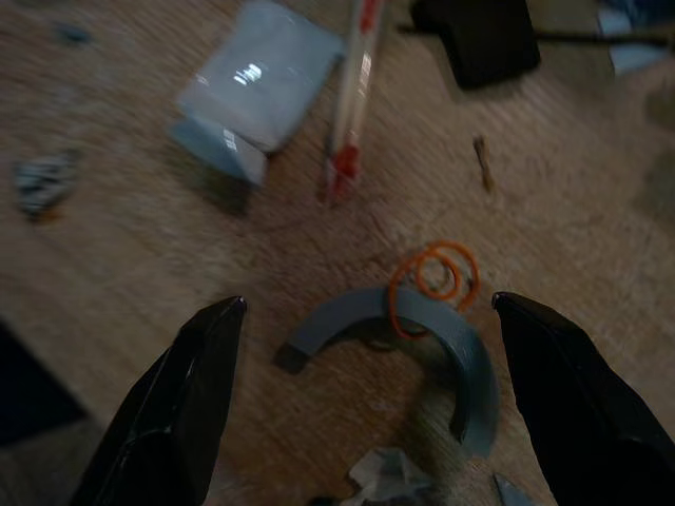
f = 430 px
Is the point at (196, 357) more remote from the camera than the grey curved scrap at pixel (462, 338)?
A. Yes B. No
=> B
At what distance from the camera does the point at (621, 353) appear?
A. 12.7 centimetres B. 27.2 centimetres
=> A
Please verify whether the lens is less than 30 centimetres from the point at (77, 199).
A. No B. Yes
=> B
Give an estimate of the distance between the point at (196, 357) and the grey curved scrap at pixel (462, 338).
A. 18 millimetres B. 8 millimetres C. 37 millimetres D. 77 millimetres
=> D
